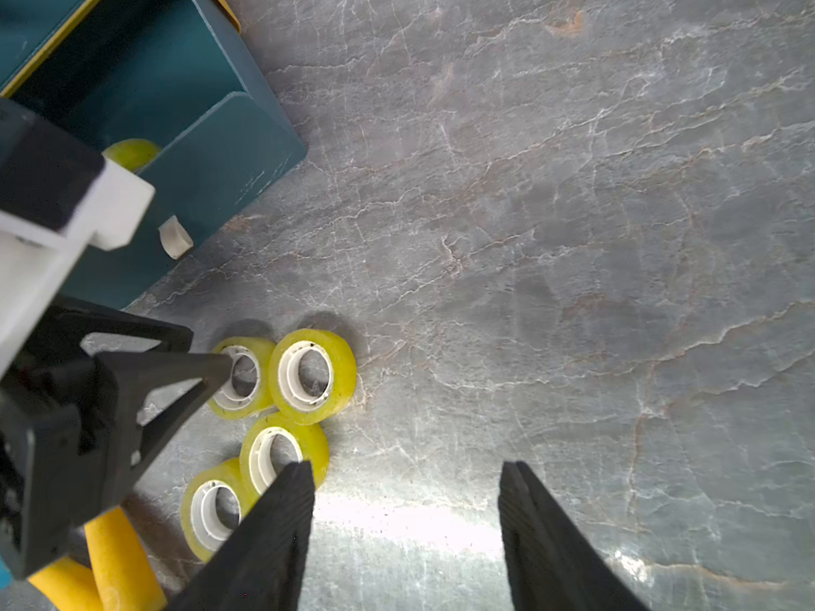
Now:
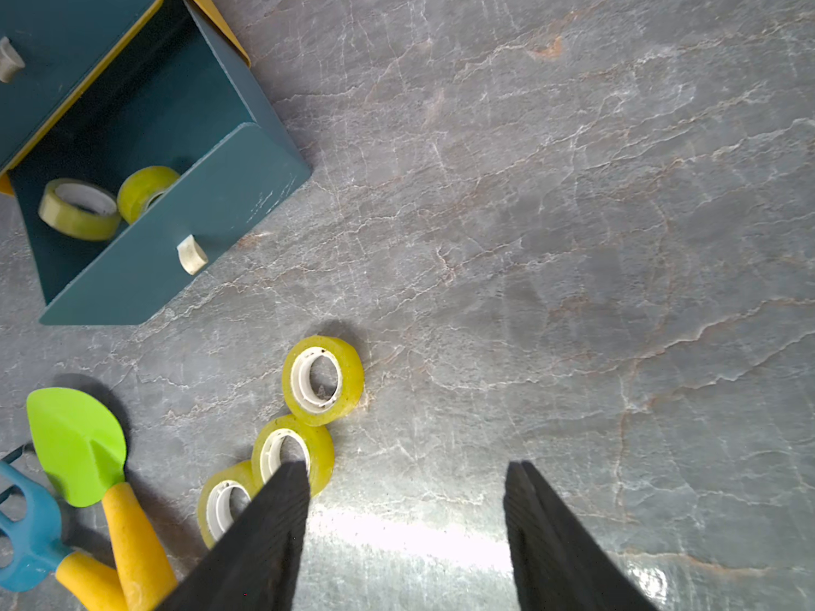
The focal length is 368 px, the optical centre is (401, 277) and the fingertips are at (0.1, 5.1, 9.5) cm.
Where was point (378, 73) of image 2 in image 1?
[381, 45]
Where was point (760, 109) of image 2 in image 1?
[796, 97]
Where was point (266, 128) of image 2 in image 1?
[257, 99]
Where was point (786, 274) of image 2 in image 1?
out of view
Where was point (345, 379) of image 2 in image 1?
[336, 375]
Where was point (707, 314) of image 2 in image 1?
[731, 315]
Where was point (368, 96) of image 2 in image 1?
[369, 70]
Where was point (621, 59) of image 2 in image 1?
[647, 38]
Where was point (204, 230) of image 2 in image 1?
[188, 210]
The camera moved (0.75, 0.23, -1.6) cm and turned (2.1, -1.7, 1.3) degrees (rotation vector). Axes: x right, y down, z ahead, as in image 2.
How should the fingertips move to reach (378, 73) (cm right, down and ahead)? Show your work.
Same point in image 1: (381, 45)
Lens distortion: small
With the camera's turn undone = (381, 45) rotated by (-2.1, 1.7, -1.3) degrees = (387, 64)
Parallax in x = 387 − 378 = 9 px, too small to triangulate
Depth ≈ 26.4 cm
Right of the camera ≈ -1.6 cm
Down from the camera ≈ -13.6 cm
From the fingertips = (right, down, depth) − fingertips = (-1.6, -13.6, 26.4) − (0.1, 5.1, 9.5) = (-1.7, -18.7, 16.9) cm
Is that point where the fingertips would close? no
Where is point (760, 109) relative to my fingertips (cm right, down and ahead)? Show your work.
Same point in image 1: (796, 97)
Lens distortion: small
With the camera's turn undone = (796, 97) rotated by (-2.1, 1.7, -1.3) degrees = (809, 99)
Parallax in x = 809 − 760 = 49 px
Pixels from centre = 809 − 401 = 408 px
Depth = (focal length × move right − pixels from centre × move ahead) ÷ parallax = (368 × 0.75 − 408 × (-1.6)) ÷ 49 = (276 − (-652.8)) ÷ 49 = 928.8 ÷ 49 = 19.0 cm
Right of the camera ≈ 18.7 cm
Down from the camera ≈ -8.1 cm
From the fingertips = (right, down, depth) − fingertips = (18.7, -8.1, 19.0) − (0.1, 5.1, 9.5) = (18.6, -13.2, 9.5) cm
Is that point where the fingertips would close? no
